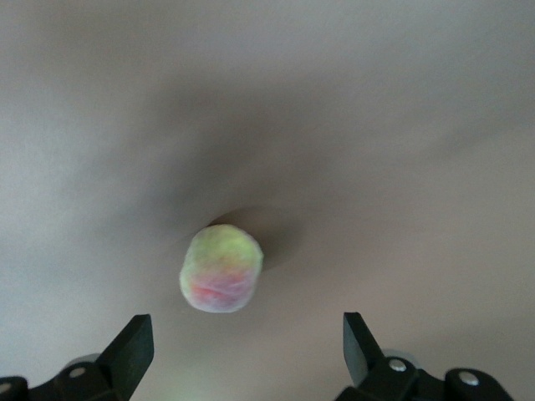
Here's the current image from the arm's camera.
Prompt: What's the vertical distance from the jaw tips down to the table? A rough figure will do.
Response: 6 inches

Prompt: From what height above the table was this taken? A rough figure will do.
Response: 10 inches

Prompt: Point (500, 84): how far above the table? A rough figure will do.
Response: 0 inches

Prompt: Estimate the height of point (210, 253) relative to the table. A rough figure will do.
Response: 2 inches

